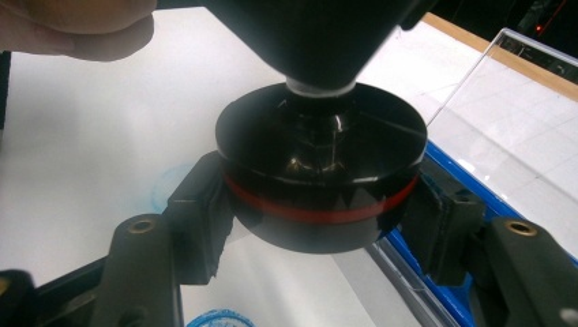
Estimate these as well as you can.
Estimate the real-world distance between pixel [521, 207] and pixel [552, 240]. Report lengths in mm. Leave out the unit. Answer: 177
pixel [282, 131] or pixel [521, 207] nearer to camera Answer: pixel [282, 131]
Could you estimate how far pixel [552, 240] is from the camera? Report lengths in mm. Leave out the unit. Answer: 62
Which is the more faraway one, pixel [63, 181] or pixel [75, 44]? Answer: pixel [63, 181]
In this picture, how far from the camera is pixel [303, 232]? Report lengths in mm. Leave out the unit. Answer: 74
